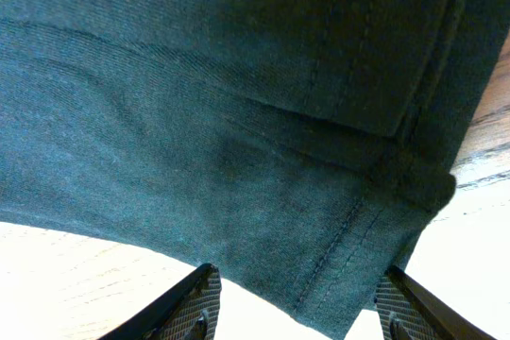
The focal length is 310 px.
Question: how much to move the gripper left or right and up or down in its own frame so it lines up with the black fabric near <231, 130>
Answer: left by 18 mm; up by 45 mm

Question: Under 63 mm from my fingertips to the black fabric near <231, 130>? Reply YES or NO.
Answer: YES

